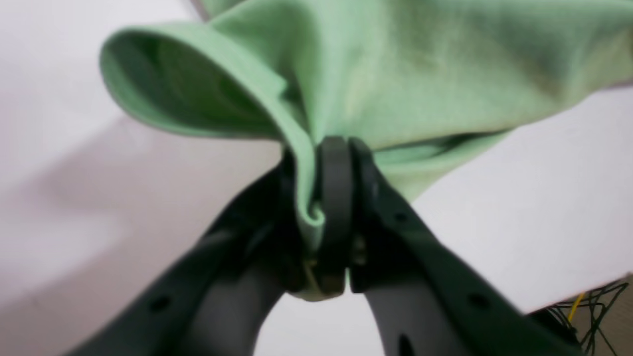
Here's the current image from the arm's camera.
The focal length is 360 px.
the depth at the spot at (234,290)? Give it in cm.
It's about 7.6 centimeters away.

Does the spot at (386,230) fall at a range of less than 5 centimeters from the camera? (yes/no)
No

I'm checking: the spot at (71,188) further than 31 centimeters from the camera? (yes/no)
No

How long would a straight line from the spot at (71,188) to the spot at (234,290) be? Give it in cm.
~14.7 centimeters

